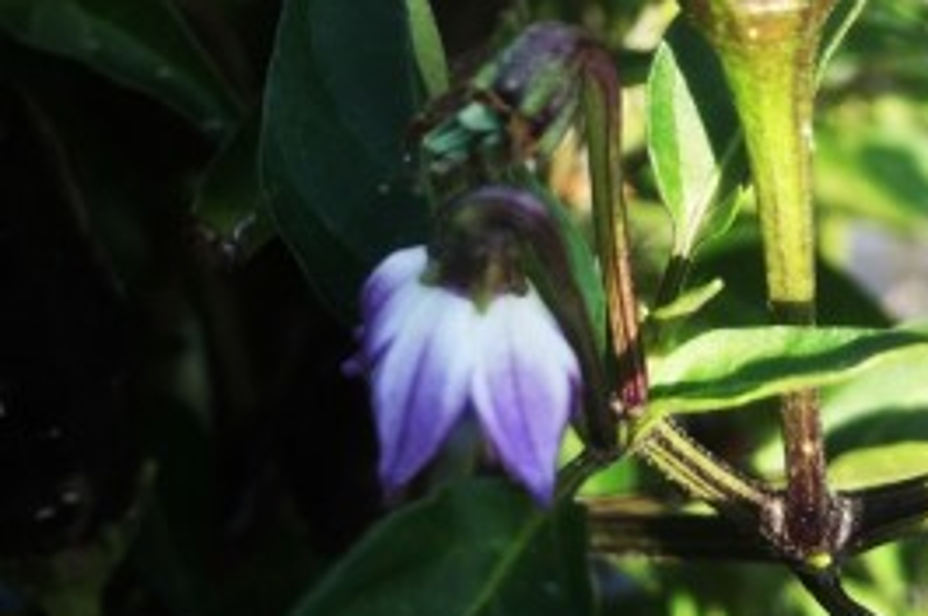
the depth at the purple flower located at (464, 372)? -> About 20.3 centimeters from the camera.
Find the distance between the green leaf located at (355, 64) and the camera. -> The depth is 22.2 centimeters.
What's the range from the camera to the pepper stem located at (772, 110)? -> The pepper stem located at (772, 110) sits about 21.6 centimeters away.
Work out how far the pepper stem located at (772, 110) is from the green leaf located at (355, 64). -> approx 2.7 centimeters
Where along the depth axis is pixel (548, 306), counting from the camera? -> About 20.7 centimeters from the camera.
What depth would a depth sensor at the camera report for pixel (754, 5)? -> 21.1 centimeters or so.
